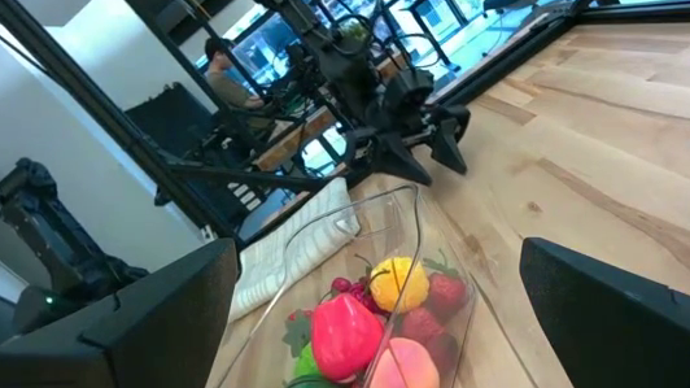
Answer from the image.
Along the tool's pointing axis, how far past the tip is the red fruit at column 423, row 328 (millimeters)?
169 millimeters

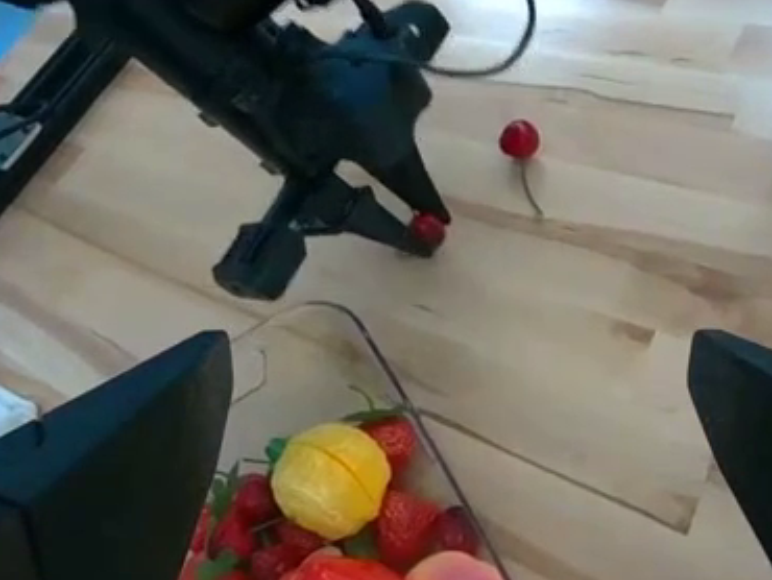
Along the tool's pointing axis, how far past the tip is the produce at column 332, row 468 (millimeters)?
146 millimeters

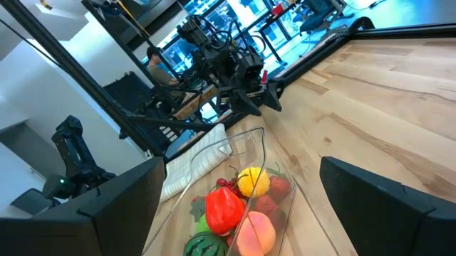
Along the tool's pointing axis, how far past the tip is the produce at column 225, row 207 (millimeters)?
153 millimeters

